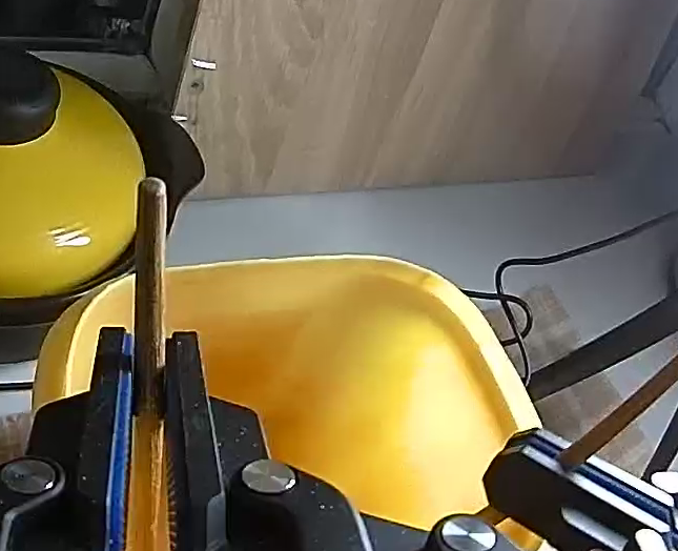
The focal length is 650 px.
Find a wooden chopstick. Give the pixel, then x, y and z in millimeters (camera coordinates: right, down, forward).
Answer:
(149, 259), at (-36, -3, 120)

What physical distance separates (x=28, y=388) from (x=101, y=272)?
0.244 ft

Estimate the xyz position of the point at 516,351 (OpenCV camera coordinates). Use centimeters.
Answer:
(12.8, 5.5, 44.8)

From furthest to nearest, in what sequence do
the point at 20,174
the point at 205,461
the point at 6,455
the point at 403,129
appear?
the point at 403,129, the point at 6,455, the point at 20,174, the point at 205,461

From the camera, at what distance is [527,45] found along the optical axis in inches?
18.83

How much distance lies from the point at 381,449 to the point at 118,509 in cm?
16.7

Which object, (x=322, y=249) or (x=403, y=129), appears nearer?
(x=322, y=249)

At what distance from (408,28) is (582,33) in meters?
0.21

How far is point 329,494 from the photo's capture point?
0.08 metres

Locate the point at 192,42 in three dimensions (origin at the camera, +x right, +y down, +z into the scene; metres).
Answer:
(-0.074, -0.123, 0.321)

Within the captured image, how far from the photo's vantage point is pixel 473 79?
469 mm

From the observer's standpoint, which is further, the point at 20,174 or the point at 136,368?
the point at 20,174

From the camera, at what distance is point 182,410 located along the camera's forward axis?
96 mm

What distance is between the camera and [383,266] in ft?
0.71

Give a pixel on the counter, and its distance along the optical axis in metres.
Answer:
(352, 227), 0.458 metres

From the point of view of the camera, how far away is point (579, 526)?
5.68 inches

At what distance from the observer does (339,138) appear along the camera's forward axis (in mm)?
436

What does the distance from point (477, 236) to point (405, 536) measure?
1.505 feet

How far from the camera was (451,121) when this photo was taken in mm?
492
